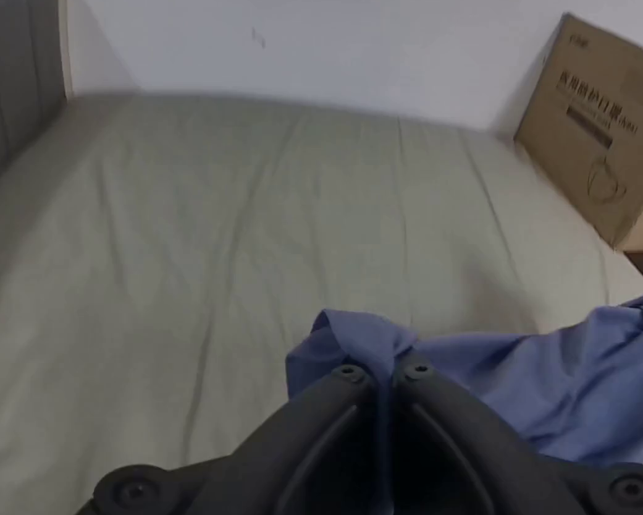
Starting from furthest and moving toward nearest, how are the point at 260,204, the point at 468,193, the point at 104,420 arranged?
the point at 468,193
the point at 260,204
the point at 104,420

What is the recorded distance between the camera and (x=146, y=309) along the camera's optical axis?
17.16 inches

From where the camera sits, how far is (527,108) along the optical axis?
1011 millimetres

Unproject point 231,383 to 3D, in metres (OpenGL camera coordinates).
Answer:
(-0.106, -0.147, -0.391)

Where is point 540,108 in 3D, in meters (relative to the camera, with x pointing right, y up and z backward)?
(0.730, 0.491, -0.945)

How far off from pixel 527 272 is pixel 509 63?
0.75 m

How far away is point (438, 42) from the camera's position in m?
0.84

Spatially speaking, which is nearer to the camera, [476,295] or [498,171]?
[476,295]

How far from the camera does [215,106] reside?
33.92 inches

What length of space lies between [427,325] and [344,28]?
790 mm

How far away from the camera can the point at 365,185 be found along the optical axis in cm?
70.2

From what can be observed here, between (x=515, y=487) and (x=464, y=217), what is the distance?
697 millimetres

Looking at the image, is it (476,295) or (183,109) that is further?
(183,109)

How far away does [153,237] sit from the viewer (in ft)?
1.71

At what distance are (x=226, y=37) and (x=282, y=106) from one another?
0.827ft

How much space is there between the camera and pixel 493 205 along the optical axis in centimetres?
73.4

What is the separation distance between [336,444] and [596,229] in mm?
1008

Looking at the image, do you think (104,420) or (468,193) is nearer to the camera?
(104,420)

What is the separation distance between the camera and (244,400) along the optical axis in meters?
0.38

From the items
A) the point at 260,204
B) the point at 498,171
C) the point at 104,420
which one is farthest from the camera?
the point at 498,171

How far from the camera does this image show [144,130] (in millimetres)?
732

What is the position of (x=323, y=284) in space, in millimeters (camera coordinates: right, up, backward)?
(2, -39, -511)

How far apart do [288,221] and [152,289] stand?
24.7 centimetres
